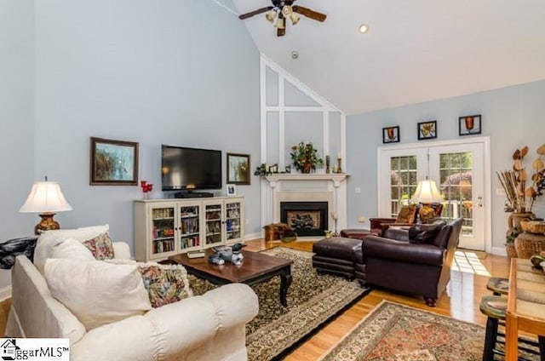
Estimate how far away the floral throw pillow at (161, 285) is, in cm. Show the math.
Edges: (147, 262), (160, 306)
Physical span: about 24.7 cm
Span in pixels = sqrt((160 - 147)^2 + (306 - 262)^2) = 46 px
Focal length: about 290 px
Depth = focal length * physical span / span in pixels = 290 * 24.7 / 46 = 155.7 cm
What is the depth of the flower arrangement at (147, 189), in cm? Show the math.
Edges: (145, 180), (145, 199)
Physical span: about 29.0 cm
Span in pixels = 199 - 180 = 19 px
Depth = focal length * physical span / span in pixels = 290 * 29.0 / 19 = 442.6 cm
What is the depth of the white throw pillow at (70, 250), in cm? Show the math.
Edges: (51, 256), (95, 258)
Physical span: about 27.2 cm
Span in pixels = sqrt((95 - 51)^2 + (258 - 256)^2) = 44 px
Depth = focal length * physical span / span in pixels = 290 * 27.2 / 44 = 179.3 cm
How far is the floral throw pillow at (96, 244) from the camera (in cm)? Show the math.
Edges: (83, 243), (108, 233)
Physical span: about 23.4 cm
Span in pixels = sqrt((108 - 83)^2 + (243 - 233)^2) = 27 px
Depth = focal length * physical span / span in pixels = 290 * 23.4 / 27 = 251.3 cm
